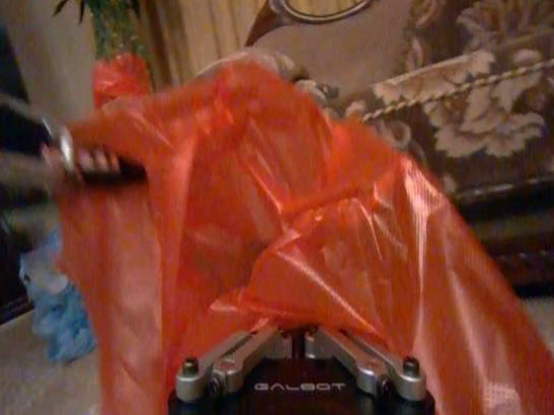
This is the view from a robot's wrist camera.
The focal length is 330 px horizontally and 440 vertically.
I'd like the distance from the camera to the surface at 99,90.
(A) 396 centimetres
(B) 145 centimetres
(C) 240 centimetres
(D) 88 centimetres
(B)
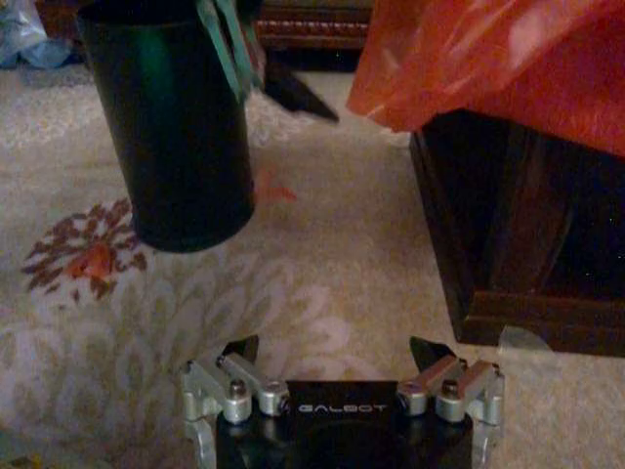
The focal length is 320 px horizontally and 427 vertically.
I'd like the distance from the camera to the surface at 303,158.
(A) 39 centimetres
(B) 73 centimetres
(B)
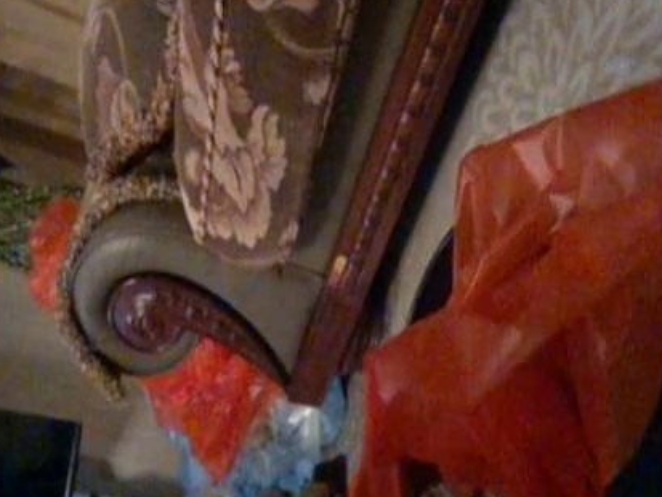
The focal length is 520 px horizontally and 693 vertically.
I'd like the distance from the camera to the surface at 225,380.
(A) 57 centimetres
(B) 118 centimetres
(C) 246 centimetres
(B)
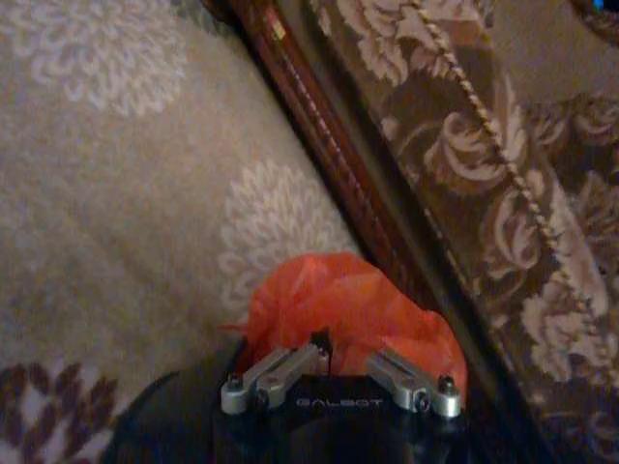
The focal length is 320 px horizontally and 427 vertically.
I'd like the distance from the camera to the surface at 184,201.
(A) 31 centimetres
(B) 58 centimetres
(B)
